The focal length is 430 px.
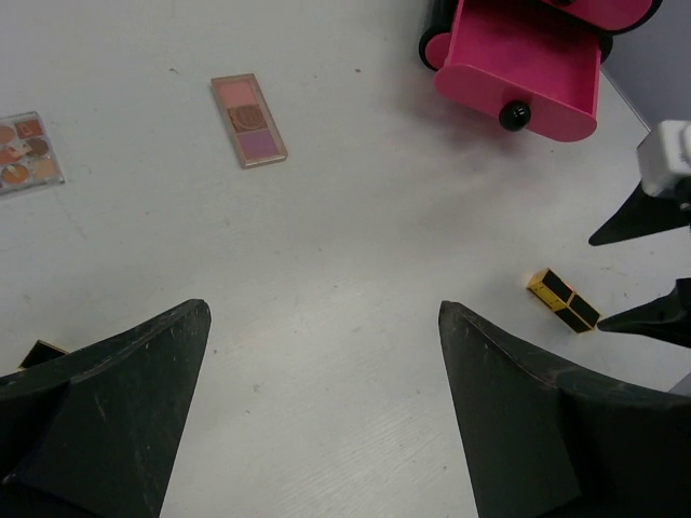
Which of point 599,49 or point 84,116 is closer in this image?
point 84,116

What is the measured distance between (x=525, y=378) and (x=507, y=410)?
1.3 cm

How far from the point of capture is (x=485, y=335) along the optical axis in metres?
0.106

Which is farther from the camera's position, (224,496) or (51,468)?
(224,496)

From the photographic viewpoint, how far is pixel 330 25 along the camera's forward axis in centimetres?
51.3

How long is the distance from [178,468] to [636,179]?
63.3 cm

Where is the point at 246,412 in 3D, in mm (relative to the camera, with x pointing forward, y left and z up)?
(337, 72, -119)

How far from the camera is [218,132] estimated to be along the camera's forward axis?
1.377 ft

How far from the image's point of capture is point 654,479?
0.169ft

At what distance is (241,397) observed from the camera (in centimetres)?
34.0

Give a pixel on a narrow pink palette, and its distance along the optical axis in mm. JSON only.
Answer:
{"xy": [247, 136], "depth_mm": 421}

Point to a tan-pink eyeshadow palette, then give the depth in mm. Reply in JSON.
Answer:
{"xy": [27, 152], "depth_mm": 360}

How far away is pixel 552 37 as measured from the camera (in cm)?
48.5

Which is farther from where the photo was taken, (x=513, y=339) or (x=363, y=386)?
(x=363, y=386)

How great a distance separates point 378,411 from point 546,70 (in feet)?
1.355

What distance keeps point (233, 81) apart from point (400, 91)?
0.195 metres

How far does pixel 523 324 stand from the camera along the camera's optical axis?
17.07 inches

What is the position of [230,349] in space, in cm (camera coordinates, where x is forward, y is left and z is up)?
(35.1, 8.8, -7.1)

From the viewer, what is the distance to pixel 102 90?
0.403 metres
